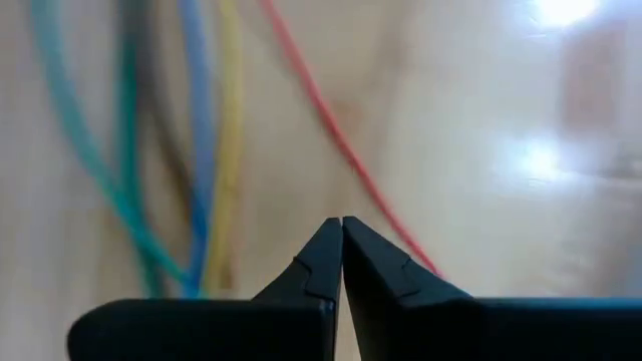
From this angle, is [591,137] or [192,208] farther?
[591,137]

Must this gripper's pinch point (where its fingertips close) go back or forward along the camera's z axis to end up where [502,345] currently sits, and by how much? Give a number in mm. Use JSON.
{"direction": "back", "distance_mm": 73}

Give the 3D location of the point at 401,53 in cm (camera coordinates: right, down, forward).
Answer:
(3.0, -4.7, 12.0)

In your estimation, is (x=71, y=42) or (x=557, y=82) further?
(x=557, y=82)

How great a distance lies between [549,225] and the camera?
0.449ft

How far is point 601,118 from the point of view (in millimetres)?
141

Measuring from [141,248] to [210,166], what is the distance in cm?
3.5

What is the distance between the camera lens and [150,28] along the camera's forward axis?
4.07 inches

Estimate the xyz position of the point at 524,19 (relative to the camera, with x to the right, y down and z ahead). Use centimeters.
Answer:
(8.3, -6.5, 13.0)

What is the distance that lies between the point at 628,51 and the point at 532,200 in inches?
3.18

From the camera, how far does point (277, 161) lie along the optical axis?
0.371 ft

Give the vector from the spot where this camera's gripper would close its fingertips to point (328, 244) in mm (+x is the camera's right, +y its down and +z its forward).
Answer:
(-8, -2, -27)

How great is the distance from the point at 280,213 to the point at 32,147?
7.9cm

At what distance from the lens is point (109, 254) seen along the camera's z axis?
10.4cm

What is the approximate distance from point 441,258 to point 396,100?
2.52 inches

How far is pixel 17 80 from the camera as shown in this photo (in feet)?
0.318

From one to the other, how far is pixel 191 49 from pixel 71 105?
0.133ft

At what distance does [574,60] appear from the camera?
0.136 meters

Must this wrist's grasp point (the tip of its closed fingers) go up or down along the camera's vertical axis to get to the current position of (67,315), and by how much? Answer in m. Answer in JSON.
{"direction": "down", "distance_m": 0.024}

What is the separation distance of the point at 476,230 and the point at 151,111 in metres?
0.128

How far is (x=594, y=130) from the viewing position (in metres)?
0.140

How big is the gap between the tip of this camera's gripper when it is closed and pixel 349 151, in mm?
31

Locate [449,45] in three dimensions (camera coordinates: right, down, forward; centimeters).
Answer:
(5.0, -5.2, 12.5)

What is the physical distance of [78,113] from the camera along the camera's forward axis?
10.1cm

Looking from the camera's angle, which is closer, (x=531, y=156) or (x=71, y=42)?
(x=71, y=42)
